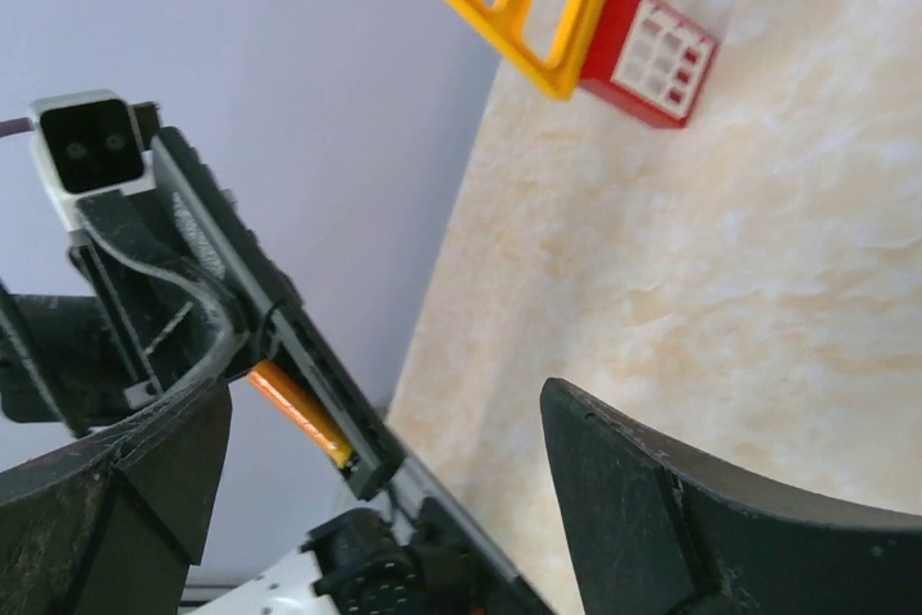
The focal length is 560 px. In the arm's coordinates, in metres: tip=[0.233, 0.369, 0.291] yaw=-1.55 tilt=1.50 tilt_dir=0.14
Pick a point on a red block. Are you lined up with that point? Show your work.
Red block: at (651, 50)
Where the gripper would land, going straight down: (889, 502)
Gap right in the image ≈ 0.013 m (measured parallel to the ground, though from here the point appears left of the landing spot)
Gap up in the image ≈ 0.291 m
Image right, in the arm's axes = (cos(yaw), sin(yaw)) = (cos(-1.55), sin(-1.55)) = (0.021, -1.000)
Image up, in the arm's axes = (-sin(yaw), cos(yaw)) = (1.000, 0.021)
Move = gap right · image right + gap up · image up = 0.013 · (0.021, -1.000) + 0.291 · (1.000, 0.021) = (0.291, -0.007) m
Target = tip + move = (0.233, 0.369) + (0.291, -0.007) = (0.524, 0.362) m
Length of the move = √(0.291² + (-0.007)²) = 0.291 m
Lined up (within 0.02 m)? 0.291 ≥ 0.02, so no
